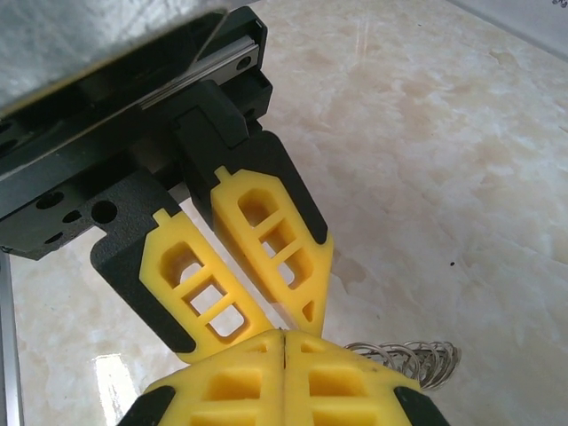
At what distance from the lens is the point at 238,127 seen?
10.1 cm

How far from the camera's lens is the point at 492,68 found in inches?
18.26

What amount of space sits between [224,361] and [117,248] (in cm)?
4.1

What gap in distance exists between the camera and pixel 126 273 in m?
0.090

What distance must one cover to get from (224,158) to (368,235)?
0.254m

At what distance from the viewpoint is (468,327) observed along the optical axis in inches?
10.92

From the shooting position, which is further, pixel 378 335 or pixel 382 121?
pixel 382 121

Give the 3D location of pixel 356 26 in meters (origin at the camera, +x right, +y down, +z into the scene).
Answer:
(0.114, -0.302, 0.550)

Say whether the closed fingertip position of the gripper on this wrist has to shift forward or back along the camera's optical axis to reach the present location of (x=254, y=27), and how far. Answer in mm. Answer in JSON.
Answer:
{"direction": "forward", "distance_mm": 18}

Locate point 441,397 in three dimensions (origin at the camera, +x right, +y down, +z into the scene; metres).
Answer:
(0.114, 0.131, 0.251)

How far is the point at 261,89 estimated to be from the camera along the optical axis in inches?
5.19

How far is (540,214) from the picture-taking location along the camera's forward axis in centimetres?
33.2

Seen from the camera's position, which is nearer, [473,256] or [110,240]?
[110,240]

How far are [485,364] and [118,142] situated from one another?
29.1 centimetres

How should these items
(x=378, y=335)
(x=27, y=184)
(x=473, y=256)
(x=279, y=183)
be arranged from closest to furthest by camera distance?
1. (x=27, y=184)
2. (x=279, y=183)
3. (x=378, y=335)
4. (x=473, y=256)

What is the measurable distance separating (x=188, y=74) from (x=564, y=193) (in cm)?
38.9

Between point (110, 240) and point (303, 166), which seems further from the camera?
point (303, 166)

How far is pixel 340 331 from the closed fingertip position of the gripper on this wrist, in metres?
0.202

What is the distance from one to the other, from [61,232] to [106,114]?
41mm

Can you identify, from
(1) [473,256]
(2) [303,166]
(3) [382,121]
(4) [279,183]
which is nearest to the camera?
(4) [279,183]

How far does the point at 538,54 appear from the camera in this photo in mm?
475

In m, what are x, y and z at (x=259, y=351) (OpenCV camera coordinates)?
(-0.006, 0.031, 0.080)

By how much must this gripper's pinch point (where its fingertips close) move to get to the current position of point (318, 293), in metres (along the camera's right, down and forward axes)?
(0.010, -0.011, 0.017)

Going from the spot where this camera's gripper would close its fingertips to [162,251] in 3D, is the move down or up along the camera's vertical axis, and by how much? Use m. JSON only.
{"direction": "up", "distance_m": 0.026}

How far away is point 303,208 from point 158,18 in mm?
69

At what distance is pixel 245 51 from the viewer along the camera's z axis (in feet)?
0.371

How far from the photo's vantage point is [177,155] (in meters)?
0.109
